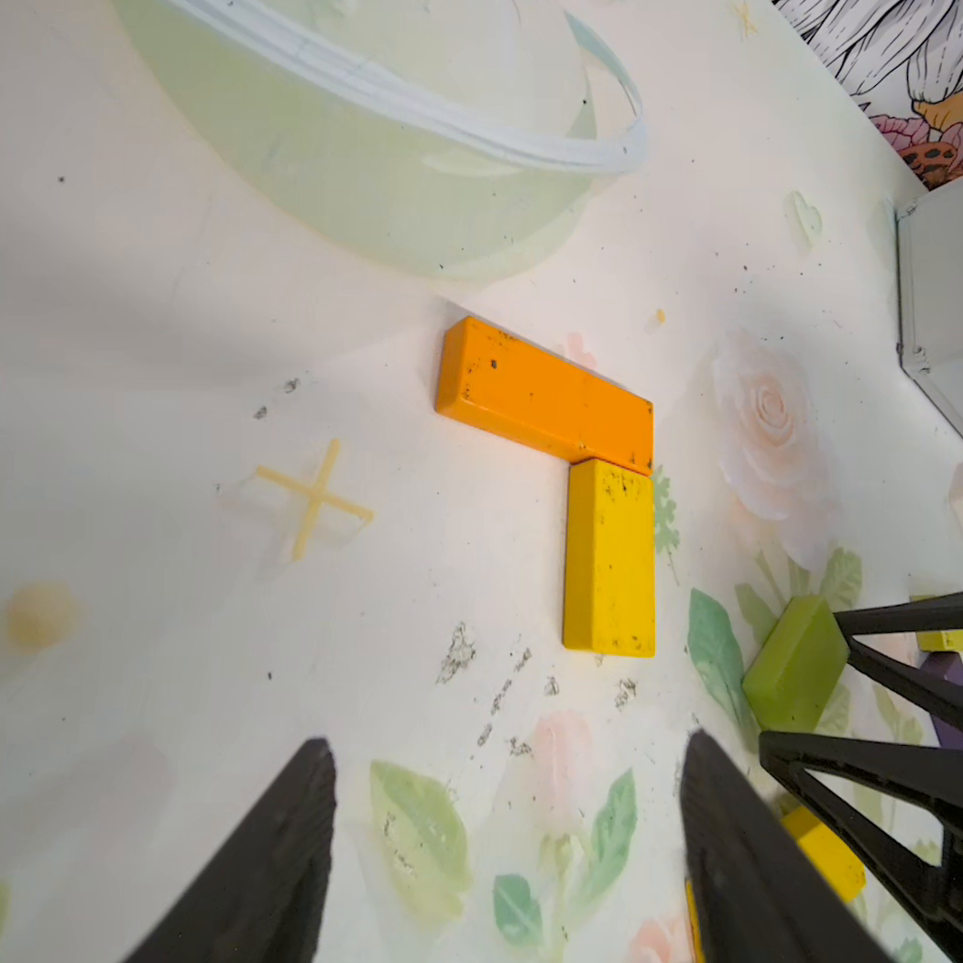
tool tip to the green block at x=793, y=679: 0.205m.
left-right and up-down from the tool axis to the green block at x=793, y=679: Right 0.116m, then down 0.117m.
